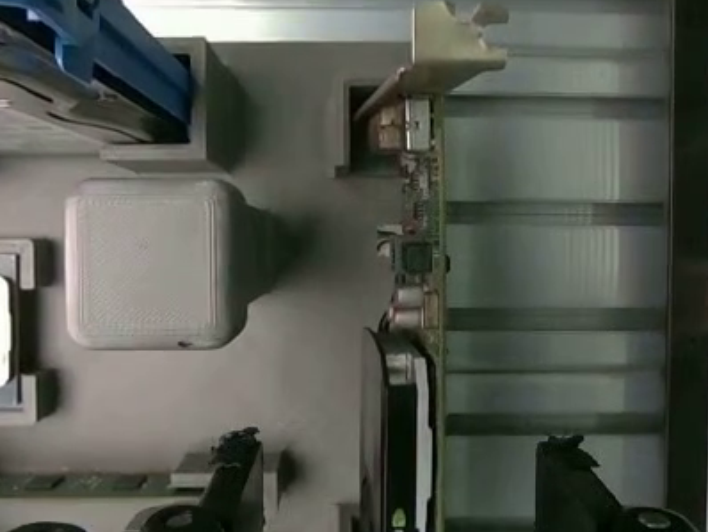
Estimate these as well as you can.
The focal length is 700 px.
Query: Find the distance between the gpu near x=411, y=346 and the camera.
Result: Around 18.7 centimeters
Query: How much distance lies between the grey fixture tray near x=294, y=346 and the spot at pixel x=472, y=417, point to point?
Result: Around 7.2 centimeters
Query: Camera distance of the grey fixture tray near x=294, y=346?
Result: Around 25.8 centimeters
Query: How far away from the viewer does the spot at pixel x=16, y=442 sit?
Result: Around 25.6 centimeters
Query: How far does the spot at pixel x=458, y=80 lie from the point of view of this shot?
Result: Around 15.2 centimeters
